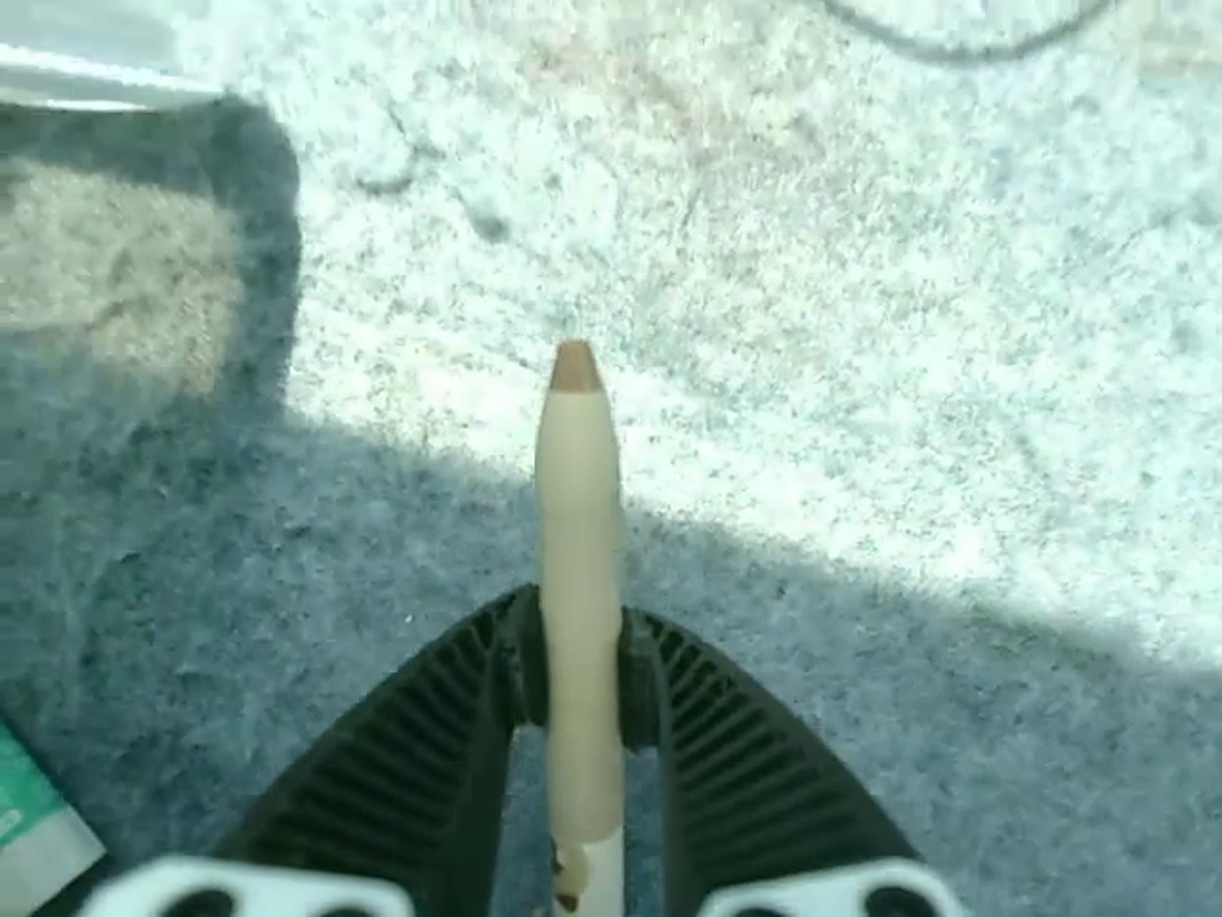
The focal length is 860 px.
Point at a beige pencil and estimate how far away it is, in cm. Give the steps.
Location: (575, 497)
Opposite edges: (545, 629), (619, 628)
Size in pixels = sqrt((619 - 545)**2 + (629 - 628)**2) = 74 px
Real size ~ 1.0 cm
Distance = focal length * real size / size in pixels = 860 * 1.0 / 74 = 11.6 cm
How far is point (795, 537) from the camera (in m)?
0.173
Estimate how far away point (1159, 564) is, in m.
0.174
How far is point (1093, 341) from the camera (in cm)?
17.4
